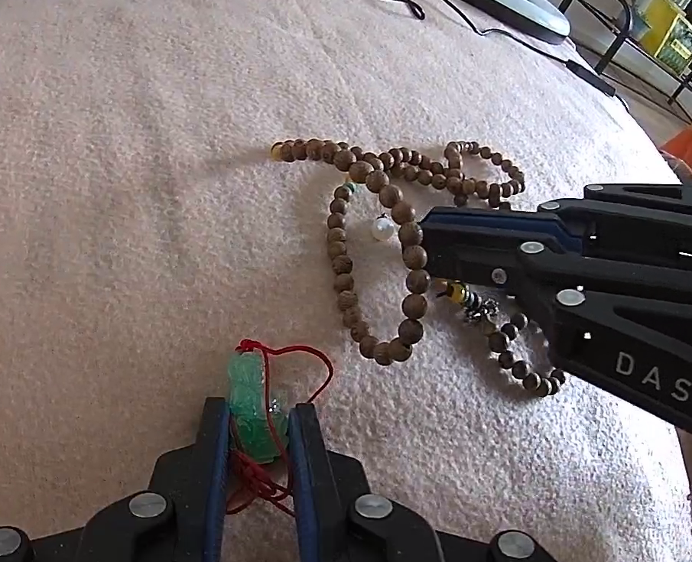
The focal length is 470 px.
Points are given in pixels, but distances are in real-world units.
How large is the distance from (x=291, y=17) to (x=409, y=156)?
0.135 metres

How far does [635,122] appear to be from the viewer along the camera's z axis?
1.428 feet

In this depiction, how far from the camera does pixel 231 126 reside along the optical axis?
0.180m

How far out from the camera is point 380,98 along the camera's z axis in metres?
0.232

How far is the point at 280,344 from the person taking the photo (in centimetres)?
13.6

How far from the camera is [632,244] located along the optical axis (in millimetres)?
142

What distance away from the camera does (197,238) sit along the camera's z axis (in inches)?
5.71

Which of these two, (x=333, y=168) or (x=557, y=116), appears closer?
(x=333, y=168)

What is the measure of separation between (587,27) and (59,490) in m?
2.525

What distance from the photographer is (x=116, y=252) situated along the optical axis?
13.1cm

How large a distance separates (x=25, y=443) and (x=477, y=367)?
0.142 metres

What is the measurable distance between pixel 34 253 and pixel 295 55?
0.172m

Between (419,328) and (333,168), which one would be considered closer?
(419,328)

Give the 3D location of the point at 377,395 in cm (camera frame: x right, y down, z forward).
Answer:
(1.0, 3.4, 13.9)

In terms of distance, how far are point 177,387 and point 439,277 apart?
0.091 meters

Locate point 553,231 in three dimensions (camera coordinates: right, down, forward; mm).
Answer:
(70, -17, 146)

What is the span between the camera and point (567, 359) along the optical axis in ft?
0.348

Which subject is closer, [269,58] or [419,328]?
[419,328]

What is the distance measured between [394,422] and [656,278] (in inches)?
3.37

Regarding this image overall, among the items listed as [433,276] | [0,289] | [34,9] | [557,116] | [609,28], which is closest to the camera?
[0,289]

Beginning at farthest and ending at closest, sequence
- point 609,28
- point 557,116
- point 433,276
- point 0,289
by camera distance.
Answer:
point 609,28, point 557,116, point 433,276, point 0,289

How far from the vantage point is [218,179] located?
162mm

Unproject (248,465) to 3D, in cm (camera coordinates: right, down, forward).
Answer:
(-2.3, 4.6, 11.0)
